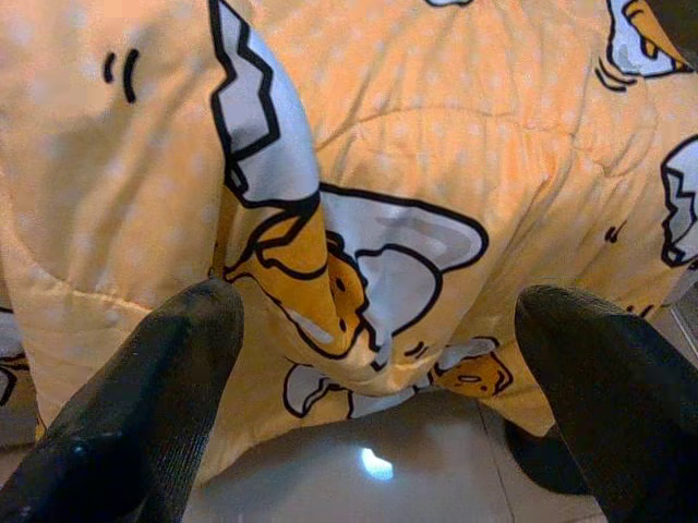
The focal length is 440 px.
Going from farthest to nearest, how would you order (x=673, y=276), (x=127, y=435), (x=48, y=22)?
(x=673, y=276)
(x=48, y=22)
(x=127, y=435)

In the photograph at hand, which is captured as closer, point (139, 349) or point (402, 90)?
point (139, 349)

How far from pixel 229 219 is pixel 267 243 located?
24 millimetres

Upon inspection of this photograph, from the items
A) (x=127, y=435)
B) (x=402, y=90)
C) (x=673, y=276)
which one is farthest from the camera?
(x=673, y=276)

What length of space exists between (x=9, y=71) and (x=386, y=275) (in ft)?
0.762

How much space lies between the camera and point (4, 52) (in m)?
0.196

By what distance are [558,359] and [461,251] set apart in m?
0.224

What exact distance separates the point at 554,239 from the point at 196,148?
0.877 feet

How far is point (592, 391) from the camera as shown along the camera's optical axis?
2.98 inches

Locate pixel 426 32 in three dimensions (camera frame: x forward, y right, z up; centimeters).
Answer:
(31.9, 5.9, 16.6)

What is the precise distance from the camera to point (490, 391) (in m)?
0.510

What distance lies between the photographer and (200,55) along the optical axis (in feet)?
0.701

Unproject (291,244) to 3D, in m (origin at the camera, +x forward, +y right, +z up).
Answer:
(0.241, -0.031, 0.007)

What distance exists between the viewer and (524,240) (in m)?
0.327

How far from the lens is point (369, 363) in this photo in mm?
323

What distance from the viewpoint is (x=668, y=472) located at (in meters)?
0.060

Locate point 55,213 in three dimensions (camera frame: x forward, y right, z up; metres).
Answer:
(0.213, -0.143, 0.022)

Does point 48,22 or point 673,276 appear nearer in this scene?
point 48,22

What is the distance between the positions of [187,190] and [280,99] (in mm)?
66

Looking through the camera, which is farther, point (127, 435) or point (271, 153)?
point (271, 153)

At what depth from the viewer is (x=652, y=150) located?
1.109ft

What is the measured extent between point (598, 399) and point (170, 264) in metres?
0.212

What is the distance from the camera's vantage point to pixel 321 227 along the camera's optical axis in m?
0.240
